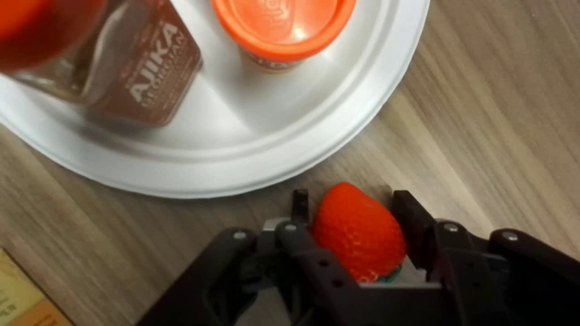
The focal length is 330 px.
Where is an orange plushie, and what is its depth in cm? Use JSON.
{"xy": [358, 231], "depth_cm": 13.6}
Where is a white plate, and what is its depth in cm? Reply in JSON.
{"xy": [217, 181], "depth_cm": 14.9}
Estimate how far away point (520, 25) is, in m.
0.177
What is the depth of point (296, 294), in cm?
10.4
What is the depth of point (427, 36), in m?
0.173
